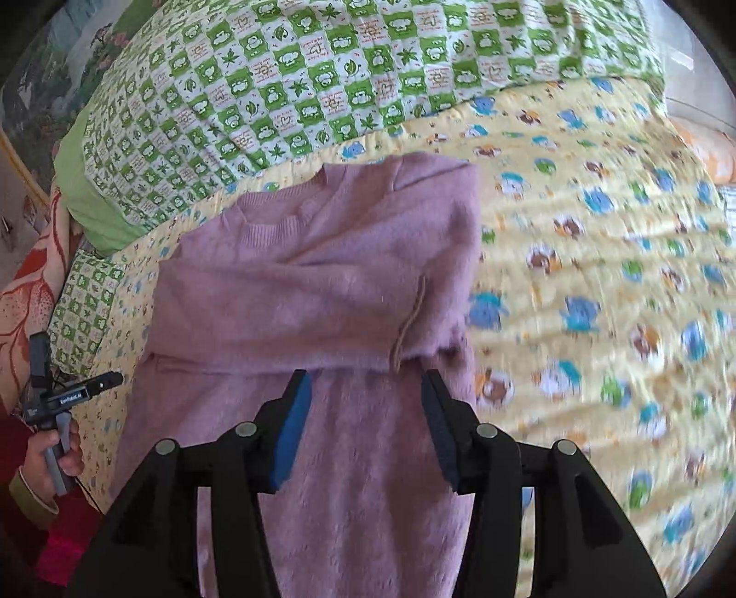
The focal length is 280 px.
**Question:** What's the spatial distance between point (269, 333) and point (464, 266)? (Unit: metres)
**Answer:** 0.185 m

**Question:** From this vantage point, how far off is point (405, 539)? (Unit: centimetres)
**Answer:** 12.4 cm

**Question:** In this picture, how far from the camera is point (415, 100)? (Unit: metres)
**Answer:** 0.314 m

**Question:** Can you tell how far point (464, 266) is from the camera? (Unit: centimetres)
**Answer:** 19.8 cm

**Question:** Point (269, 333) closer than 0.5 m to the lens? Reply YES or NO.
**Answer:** YES

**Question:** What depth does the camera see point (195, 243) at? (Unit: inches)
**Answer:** 14.8 in

